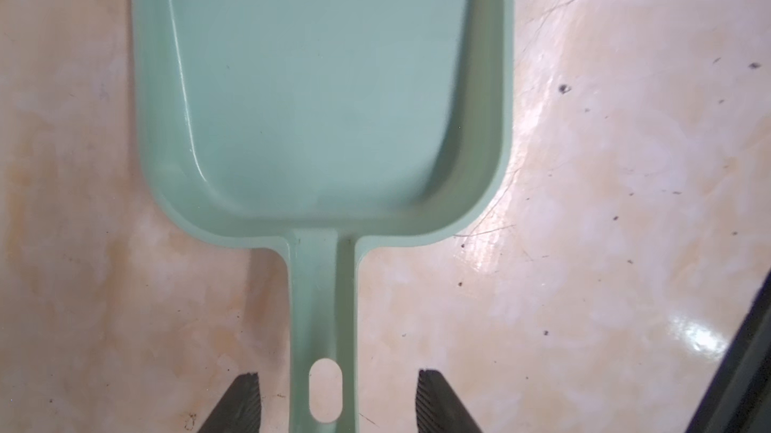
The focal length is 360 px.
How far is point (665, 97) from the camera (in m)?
0.15
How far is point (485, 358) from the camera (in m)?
0.18
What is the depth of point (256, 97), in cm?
15.8
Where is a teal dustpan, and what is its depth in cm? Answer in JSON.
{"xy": [315, 81], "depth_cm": 15.5}
